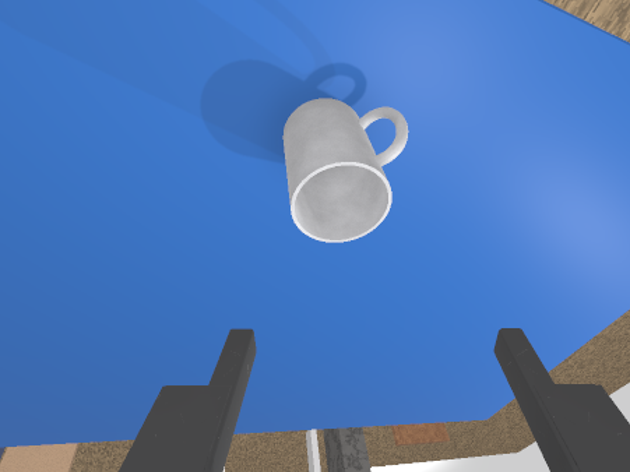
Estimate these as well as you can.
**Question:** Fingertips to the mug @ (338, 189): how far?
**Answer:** Close to 272 mm.

